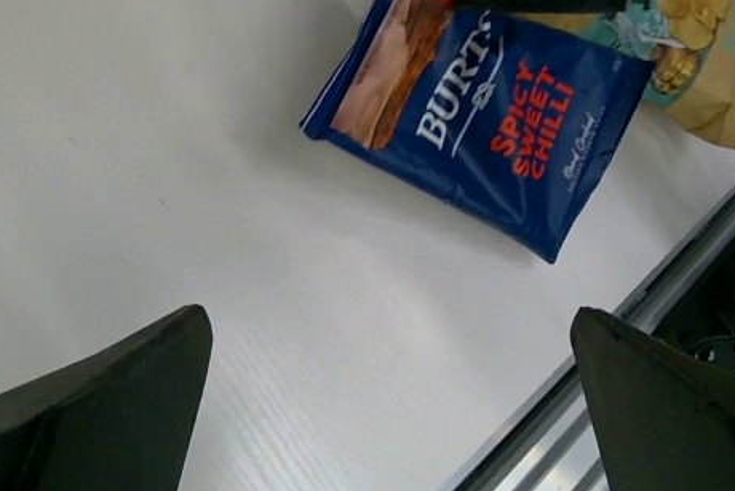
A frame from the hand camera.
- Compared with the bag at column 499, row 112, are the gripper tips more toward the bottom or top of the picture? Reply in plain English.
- The gripper tips are closer to the bottom edge than the bag at column 499, row 112.
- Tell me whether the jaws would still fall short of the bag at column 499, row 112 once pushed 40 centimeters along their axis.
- No.
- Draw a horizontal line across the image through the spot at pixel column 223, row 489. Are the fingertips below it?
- No.
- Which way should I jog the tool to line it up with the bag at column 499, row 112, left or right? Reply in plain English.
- The answer is right.
